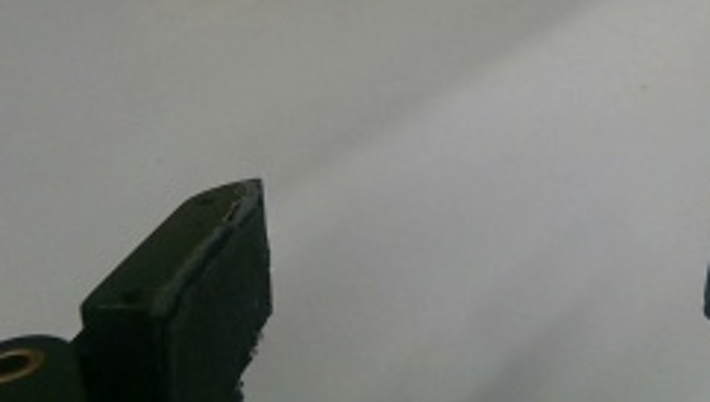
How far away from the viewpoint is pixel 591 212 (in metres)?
0.193

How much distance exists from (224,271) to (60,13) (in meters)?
0.208

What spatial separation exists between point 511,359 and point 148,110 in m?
0.143

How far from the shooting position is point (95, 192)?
0.206 meters

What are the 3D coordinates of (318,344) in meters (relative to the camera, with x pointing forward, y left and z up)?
(0.176, 0.009, -0.039)

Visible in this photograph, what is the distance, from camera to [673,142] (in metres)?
0.205

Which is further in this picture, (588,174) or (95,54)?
(95,54)

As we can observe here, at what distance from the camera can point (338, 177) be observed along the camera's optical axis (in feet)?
0.671

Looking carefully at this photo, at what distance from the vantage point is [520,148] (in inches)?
8.15

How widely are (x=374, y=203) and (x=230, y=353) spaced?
118 millimetres

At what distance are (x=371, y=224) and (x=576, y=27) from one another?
4.55 inches

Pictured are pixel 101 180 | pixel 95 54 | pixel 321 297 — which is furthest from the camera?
pixel 95 54

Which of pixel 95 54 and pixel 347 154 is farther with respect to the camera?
pixel 95 54

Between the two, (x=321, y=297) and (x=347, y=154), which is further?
(x=347, y=154)

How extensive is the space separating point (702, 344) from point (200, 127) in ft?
0.552

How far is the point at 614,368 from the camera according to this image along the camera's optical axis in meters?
0.167

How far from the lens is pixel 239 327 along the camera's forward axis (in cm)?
8.7

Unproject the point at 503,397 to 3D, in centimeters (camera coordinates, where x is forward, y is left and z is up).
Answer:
(16.5, -3.9, -5.2)

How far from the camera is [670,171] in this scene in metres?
0.199

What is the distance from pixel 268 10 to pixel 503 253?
0.131m

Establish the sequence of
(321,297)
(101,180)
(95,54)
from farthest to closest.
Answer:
1. (95,54)
2. (101,180)
3. (321,297)

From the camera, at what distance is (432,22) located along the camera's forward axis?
239 millimetres

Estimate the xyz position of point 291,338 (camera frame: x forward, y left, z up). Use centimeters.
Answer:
(17.8, 1.6, -3.7)
